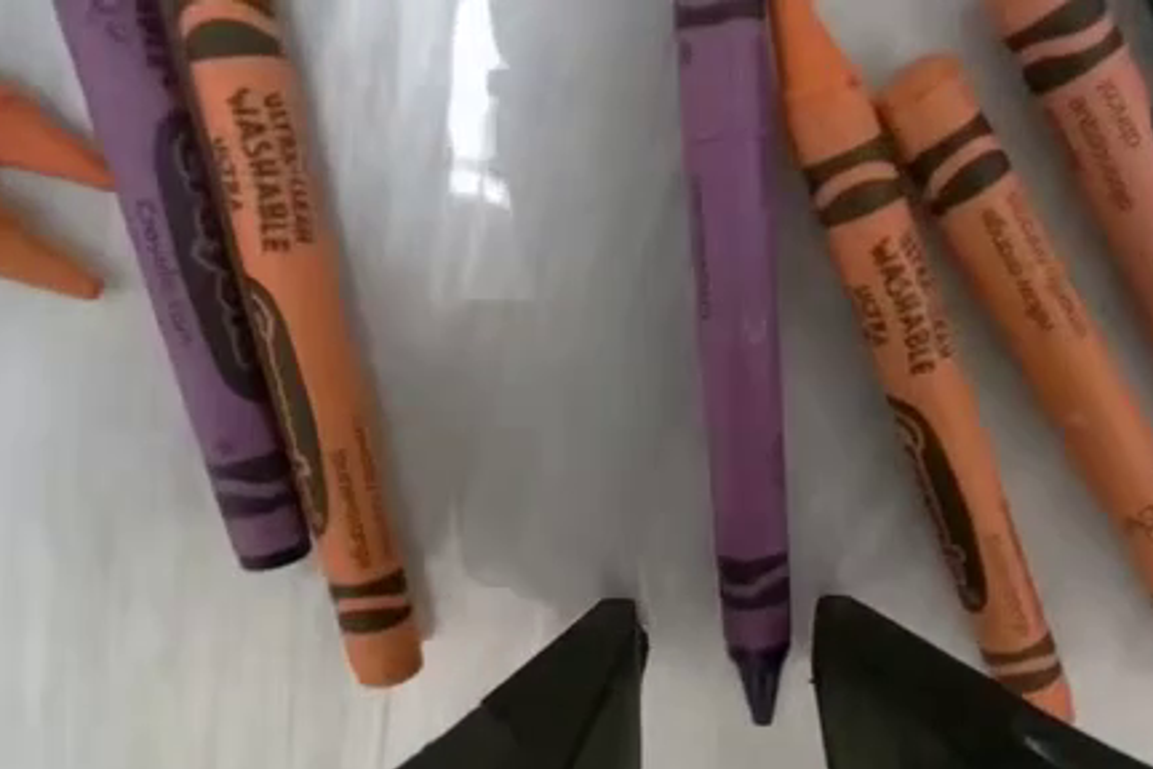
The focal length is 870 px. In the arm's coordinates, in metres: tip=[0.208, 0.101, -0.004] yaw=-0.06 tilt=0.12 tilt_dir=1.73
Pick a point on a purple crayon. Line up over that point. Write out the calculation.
Purple crayon: at (732, 351)
Spot straight below the gripper: (725, 640)
Offset right in the picture ≈ 0.000 m
Offset up in the picture ≈ 0.037 m
Picture right, in the arm's axes = (cos(yaw), sin(yaw)) = (cos(-0.06), sin(-0.06)) = (0.998, -0.060)
Picture up, in the arm's axes = (-sin(yaw), cos(yaw)) = (0.060, 0.998)
Move = offset right * picture right + offset up * picture up = 0.000 * (0.998, -0.060) + 0.037 * (0.060, 0.998) = (0.002, 0.037) m
Goal = tip + move = (0.208, 0.101) + (0.002, 0.037) = (0.210, 0.138) m
Distance to move = sqrt(0.002^2 + 0.037^2) = 0.037 m
Lined up before moving (within 0.02 m)? 0.037 >= 0.02, so no
